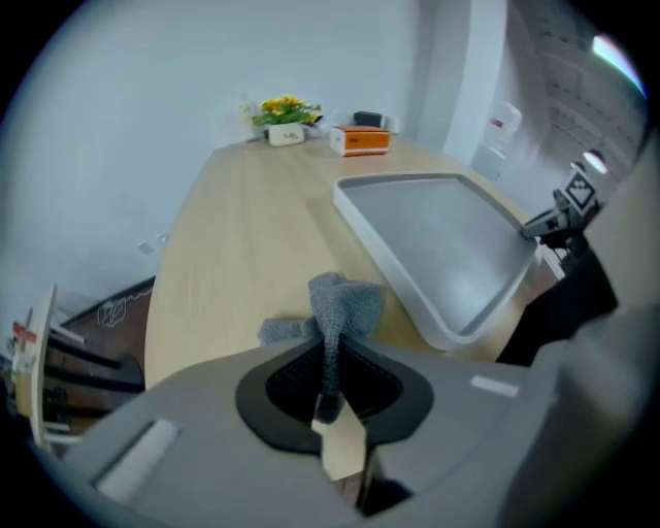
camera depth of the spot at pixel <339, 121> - 56.3 centimetres
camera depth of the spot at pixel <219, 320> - 13.1 centimetres
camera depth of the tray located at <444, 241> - 18.7 centimetres
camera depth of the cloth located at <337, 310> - 10.8 centimetres
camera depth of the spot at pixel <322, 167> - 33.7 centimetres
